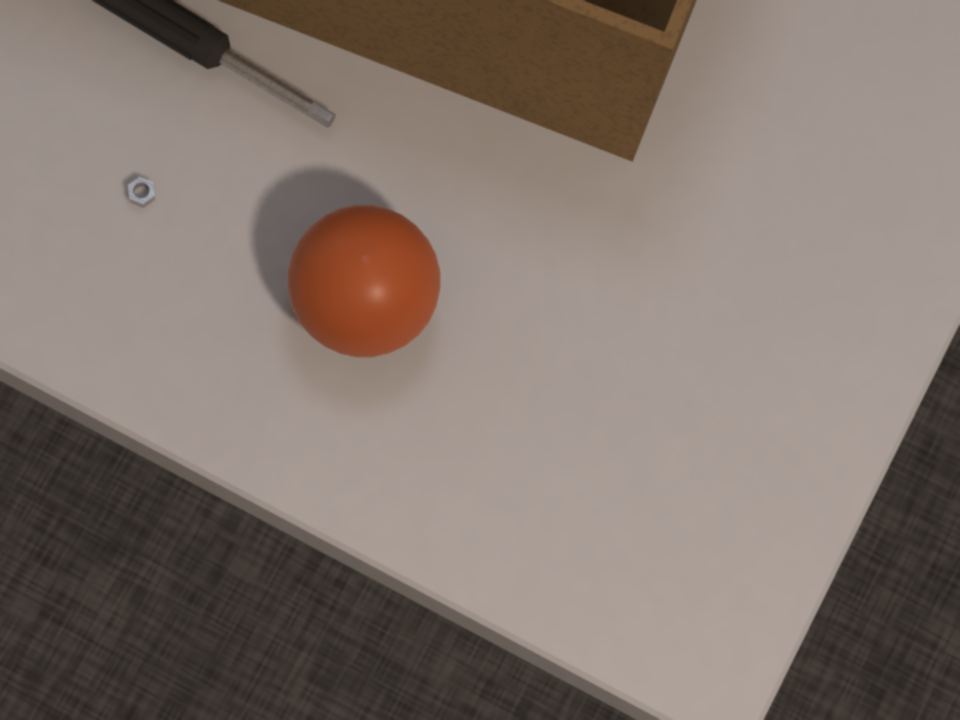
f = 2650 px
The distance from the camera to the nut at (137,184) is 1013 mm.
The actual distance between the nut at (137,184) and the ball at (364,281) is close to 114 mm.
Between the spot at pixel (50,438) and the ball at (364,281), the lens is nearest to the ball at (364,281).
The camera's distance to the spot at pixel (310,30) comes out to 1030 mm.
As the crow flies, the spot at pixel (50,438) to the spot at pixel (613,4) is 950 mm.
In this image, the depth of the spot at pixel (56,9) is roughly 1033 mm.
In the real scene, the spot at pixel (12,229) and the spot at pixel (615,588) are separated by 266 mm, point to point.
The distance from the camera to the spot at pixel (613,4) is 1044 mm.
